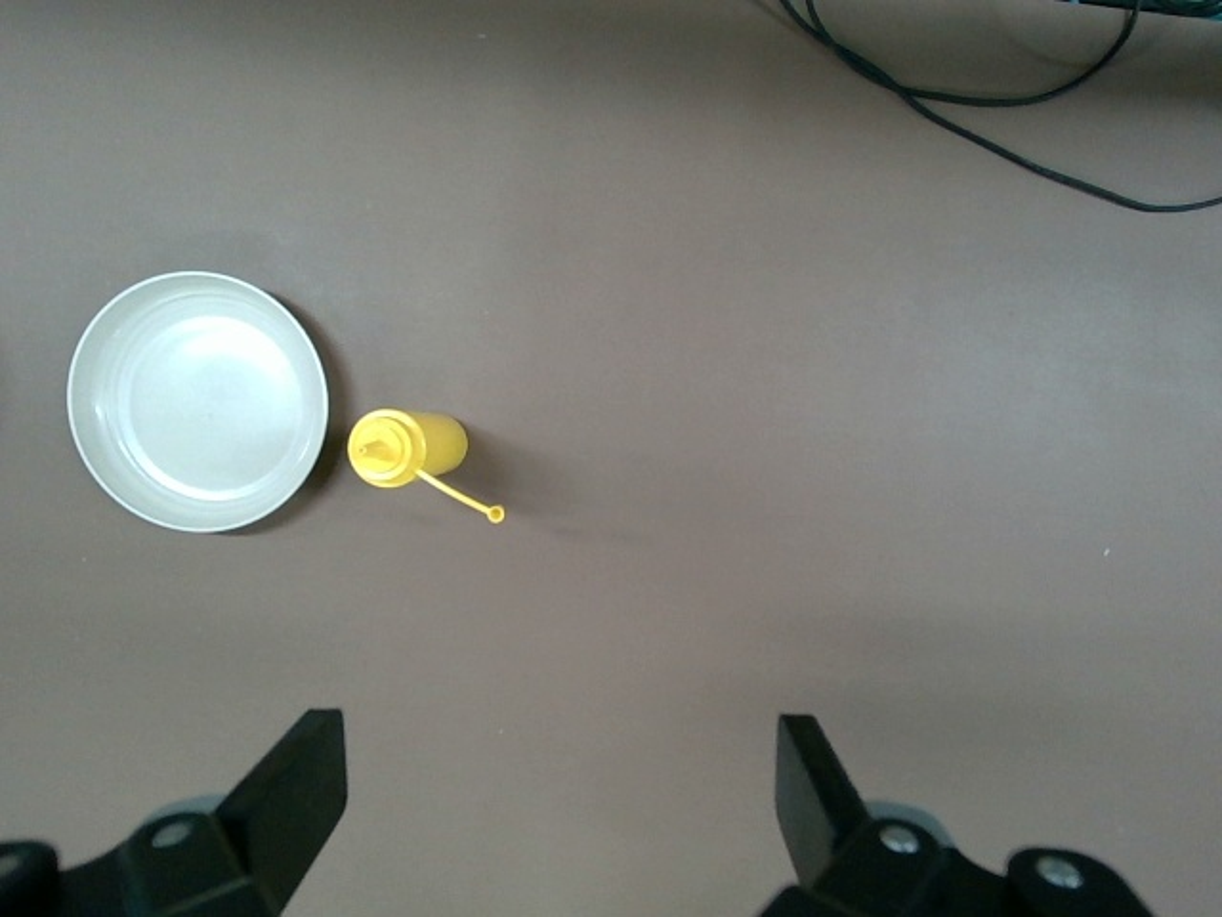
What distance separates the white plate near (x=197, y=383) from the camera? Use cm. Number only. 57.8
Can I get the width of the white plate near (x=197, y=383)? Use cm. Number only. 19.8
